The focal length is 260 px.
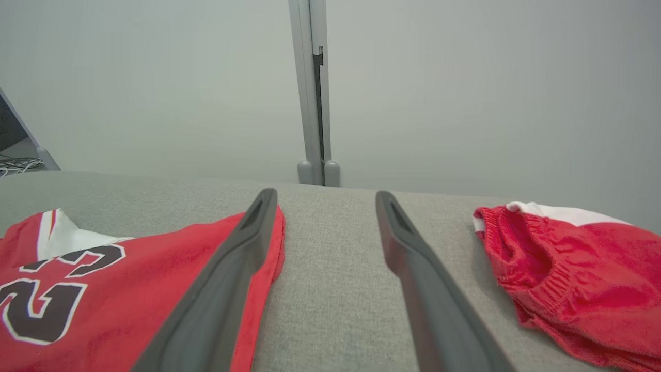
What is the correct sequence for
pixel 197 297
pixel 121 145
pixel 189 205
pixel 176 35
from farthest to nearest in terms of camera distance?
pixel 121 145 > pixel 176 35 > pixel 189 205 > pixel 197 297

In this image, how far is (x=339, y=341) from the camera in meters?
0.173

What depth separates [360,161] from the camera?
605mm

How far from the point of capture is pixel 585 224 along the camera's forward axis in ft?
0.726

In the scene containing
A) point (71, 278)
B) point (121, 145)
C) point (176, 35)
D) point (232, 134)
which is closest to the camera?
point (71, 278)

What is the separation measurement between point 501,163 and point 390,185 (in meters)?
0.241

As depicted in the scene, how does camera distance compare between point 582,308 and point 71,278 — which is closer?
point 582,308

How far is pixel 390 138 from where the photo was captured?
21.83 inches

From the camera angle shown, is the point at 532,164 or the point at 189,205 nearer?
the point at 189,205

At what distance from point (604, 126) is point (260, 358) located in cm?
67.8

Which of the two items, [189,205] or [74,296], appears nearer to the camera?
[74,296]

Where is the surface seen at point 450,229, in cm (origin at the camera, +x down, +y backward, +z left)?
(4.9, -26.1, -12.9)

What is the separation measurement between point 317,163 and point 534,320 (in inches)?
20.33

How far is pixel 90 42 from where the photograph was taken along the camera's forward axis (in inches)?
21.97

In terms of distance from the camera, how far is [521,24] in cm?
39.4

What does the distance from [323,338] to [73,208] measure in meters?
0.368

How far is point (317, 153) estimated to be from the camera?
24.24 inches

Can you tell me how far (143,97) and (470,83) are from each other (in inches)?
29.21

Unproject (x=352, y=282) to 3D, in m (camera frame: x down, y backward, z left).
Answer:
(0.084, -0.211, -0.021)

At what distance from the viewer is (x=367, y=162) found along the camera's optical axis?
23.68 inches

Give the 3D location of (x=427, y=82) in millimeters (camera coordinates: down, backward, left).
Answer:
(-190, -474, -191)

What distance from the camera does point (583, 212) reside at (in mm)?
231

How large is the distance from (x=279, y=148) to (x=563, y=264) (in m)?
0.554
